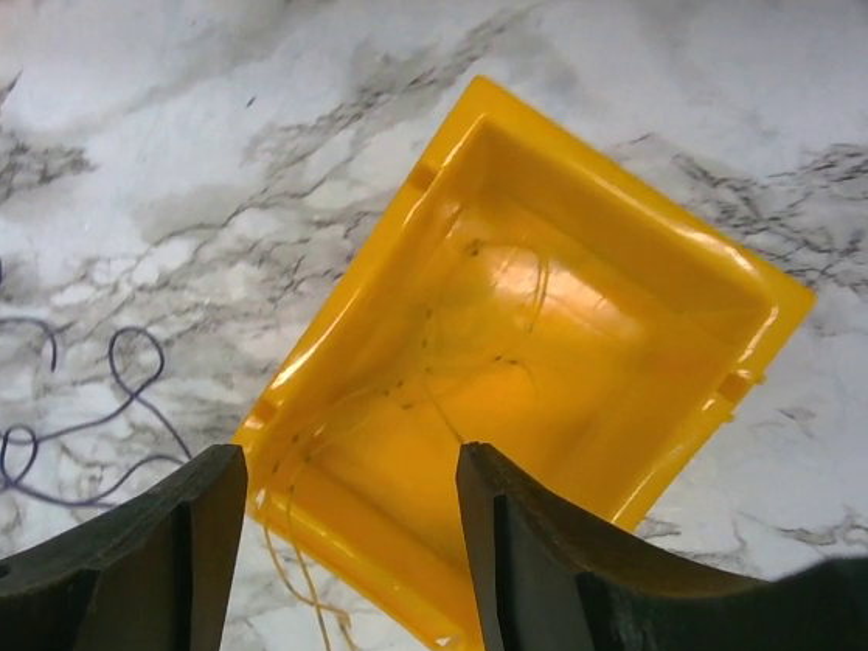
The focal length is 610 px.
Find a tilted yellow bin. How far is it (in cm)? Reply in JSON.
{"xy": [542, 373], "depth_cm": 25.9}
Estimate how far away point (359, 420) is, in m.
0.271
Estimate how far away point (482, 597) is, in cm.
12.5
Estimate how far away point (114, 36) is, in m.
0.276
